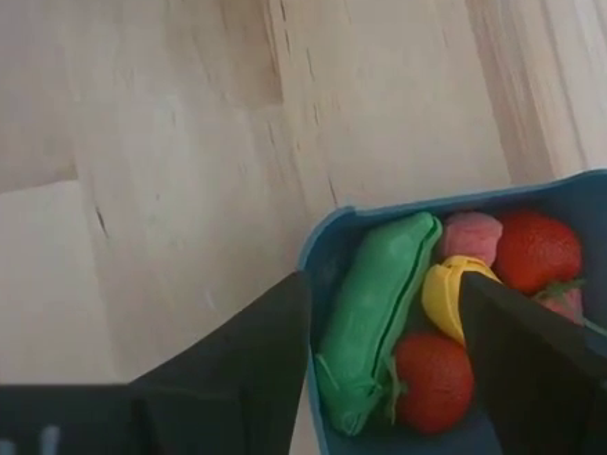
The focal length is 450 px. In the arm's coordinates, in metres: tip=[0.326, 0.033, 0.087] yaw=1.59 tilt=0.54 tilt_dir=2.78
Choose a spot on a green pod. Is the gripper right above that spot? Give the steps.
Green pod: at (390, 262)
Where the gripper would land: (329, 278)
Offset right in the image: about 0.021 m
Offset up in the image: about 0.008 m
Image right, in the arm's axes = (cos(yaw), sin(yaw)) = (cos(1.59), sin(1.59)) = (-0.019, 1.000)
Image up, in the arm's axes = (-sin(yaw), cos(yaw)) = (-1.000, -0.019)
Move = offset right * image right + offset up * image up = 0.021 * (-0.019, 1.000) + 0.008 * (-1.000, -0.019) = (-0.008, 0.021) m
Goal = tip + move = (0.326, 0.033) + (-0.008, 0.021) = (0.318, 0.054) m
Distance to move = sqrt((-0.008)^2 + 0.021^2) = 0.022 m
Lined up (within 0.02 m)? 0.022 >= 0.02, so no
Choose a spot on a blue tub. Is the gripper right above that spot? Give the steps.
Blue tub: at (599, 201)
Where the gripper would land: (329, 278)
Offset right in the image: about 0.114 m
Offset up in the image: about 0.035 m
Image right, in the arm's axes = (cos(yaw), sin(yaw)) = (cos(1.59), sin(1.59)) = (-0.019, 1.000)
Image up, in the arm's axes = (-sin(yaw), cos(yaw)) = (-1.000, -0.019)
Move = offset right * image right + offset up * image up = 0.114 * (-0.019, 1.000) + 0.035 * (-1.000, -0.019) = (-0.037, 0.113) m
Goal = tip + move = (0.326, 0.033) + (-0.037, 0.113) = (0.289, 0.146) m
Distance to move = sqrt((-0.037)^2 + 0.113^2) = 0.119 m
Lined up (within 0.02 m)? 0.119 >= 0.02, so no
